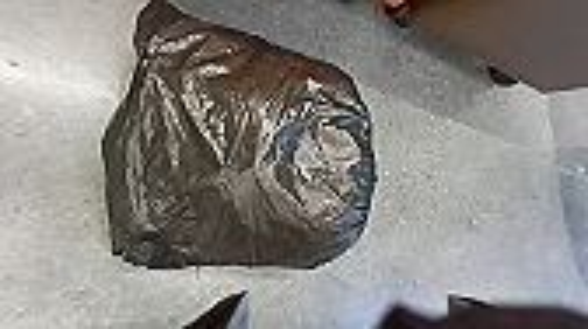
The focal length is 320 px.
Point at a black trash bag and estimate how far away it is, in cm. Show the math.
Location: (236, 152)
Edge pixels: (112, 122), (368, 195)
Size in the image = sqrt((368 - 112)^2 + (195 - 122)^2) = 266 px
True size: about 28.3 cm
Distance from the camera = focal length * true size / size in the image = 320 * 28.3 / 266 = 34.0 cm
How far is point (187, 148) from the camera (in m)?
0.325
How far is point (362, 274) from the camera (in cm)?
64.8
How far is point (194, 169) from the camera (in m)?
0.329
